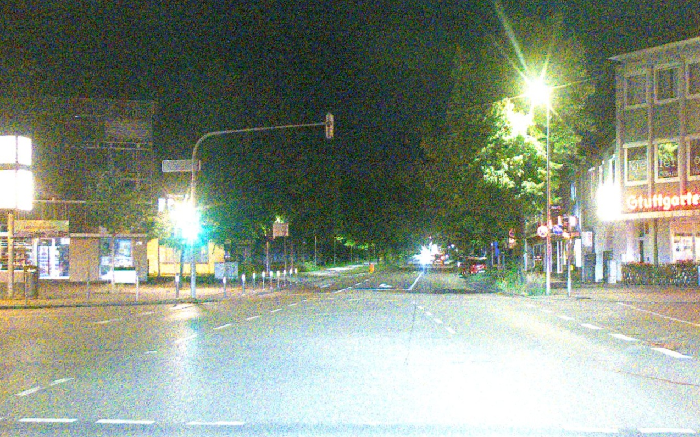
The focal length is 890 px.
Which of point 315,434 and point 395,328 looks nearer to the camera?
point 315,434

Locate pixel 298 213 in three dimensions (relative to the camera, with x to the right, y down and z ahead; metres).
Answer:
(-3.42, -0.30, 60.16)

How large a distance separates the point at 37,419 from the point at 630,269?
1358 inches

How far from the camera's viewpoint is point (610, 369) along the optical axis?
473 inches

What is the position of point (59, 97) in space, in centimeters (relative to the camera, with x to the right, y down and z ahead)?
(-1684, -667, 5335)

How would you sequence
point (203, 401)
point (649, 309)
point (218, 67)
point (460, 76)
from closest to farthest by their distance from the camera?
point (203, 401) → point (649, 309) → point (460, 76) → point (218, 67)

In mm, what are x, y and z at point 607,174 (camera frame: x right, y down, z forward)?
(13011, -2131, 44002)

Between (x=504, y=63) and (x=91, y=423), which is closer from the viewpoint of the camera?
(x=91, y=423)

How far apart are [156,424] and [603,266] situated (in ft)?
148

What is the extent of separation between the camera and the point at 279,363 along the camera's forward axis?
12679mm

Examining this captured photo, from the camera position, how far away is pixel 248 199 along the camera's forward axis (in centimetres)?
5852

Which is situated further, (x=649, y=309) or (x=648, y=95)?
(x=648, y=95)

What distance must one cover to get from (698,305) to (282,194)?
3805cm

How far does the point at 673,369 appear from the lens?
12.1 m

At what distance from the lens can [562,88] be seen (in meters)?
38.9

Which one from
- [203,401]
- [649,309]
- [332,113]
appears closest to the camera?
[203,401]

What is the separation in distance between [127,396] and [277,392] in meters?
1.61

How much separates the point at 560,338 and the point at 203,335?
22.6 feet

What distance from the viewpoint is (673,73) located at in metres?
38.3

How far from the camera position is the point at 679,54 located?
123 feet

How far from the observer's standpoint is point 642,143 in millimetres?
38855

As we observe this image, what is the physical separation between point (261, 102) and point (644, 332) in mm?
45739

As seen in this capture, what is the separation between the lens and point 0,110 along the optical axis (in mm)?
46416
